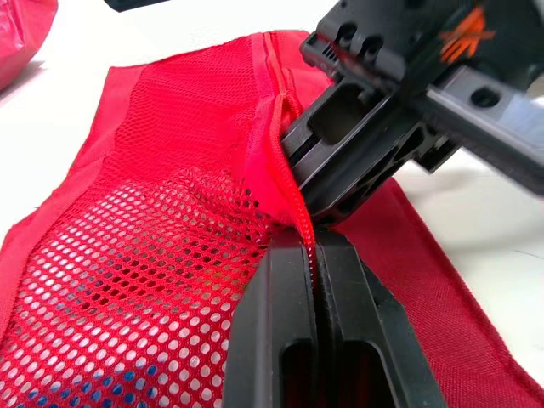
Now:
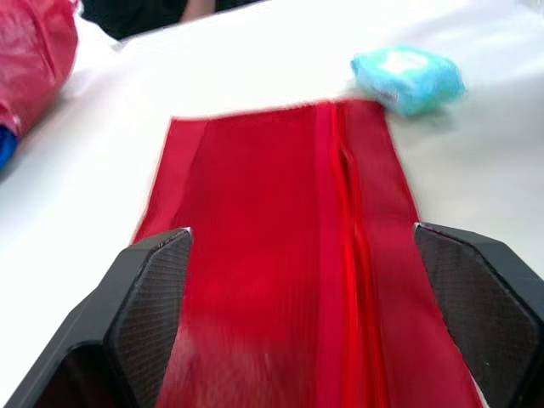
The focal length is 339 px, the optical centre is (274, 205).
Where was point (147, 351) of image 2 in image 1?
on the gripper
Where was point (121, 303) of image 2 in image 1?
on the gripper
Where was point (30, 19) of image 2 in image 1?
out of view
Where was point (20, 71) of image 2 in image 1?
out of view
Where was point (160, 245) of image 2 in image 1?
on the gripper
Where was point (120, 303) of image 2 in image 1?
on the gripper
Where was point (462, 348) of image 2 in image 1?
on the gripper
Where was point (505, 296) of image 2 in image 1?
on the gripper
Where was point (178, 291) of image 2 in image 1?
on the gripper
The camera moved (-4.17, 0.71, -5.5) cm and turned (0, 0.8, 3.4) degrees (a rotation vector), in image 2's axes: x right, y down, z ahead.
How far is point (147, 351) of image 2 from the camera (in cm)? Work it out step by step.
In image 1: it moves with the camera, so can't triangulate
Estimated depth ~ 6.6 cm
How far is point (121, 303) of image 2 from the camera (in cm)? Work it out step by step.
In image 1: it moves with the camera, so can't triangulate
Estimated depth ~ 6.0 cm
